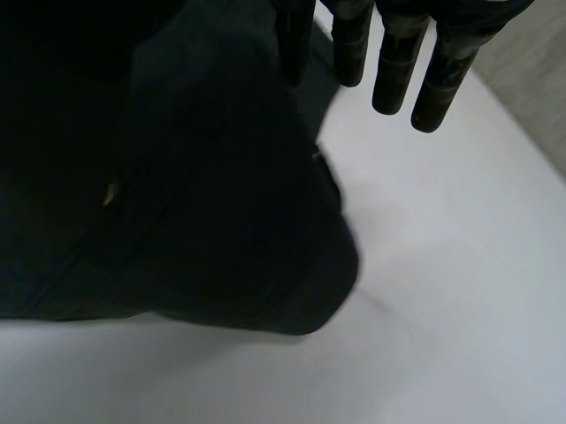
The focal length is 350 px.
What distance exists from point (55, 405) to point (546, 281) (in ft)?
1.363

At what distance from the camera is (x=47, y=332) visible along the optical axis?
144 mm

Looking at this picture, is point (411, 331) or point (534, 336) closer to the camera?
point (411, 331)

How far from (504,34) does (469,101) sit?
0.169 meters

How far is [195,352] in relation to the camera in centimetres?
16.6

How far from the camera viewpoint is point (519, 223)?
38.8 cm

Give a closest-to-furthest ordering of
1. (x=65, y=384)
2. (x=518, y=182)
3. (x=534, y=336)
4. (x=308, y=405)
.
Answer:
(x=65, y=384) → (x=308, y=405) → (x=534, y=336) → (x=518, y=182)

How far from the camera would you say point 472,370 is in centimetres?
24.0

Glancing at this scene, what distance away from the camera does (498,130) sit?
1.697 ft

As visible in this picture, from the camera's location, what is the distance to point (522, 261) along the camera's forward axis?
347 millimetres

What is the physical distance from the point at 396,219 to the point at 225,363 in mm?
184

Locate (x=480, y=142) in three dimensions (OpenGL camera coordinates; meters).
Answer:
(0.266, 0.088, -0.458)

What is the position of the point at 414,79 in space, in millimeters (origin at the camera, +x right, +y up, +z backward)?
(179, 172, -461)

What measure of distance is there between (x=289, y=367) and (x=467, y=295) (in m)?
0.176

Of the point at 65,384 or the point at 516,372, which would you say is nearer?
the point at 65,384

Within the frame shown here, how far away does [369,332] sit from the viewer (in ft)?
0.715

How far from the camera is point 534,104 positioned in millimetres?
562

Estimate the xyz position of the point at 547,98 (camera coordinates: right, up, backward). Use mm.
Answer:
(425, 176, -547)

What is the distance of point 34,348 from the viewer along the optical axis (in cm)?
13.9

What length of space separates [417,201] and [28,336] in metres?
0.294

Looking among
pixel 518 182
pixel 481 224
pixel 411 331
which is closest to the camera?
pixel 411 331

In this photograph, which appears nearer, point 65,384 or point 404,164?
point 65,384

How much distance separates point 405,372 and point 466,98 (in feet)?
1.502
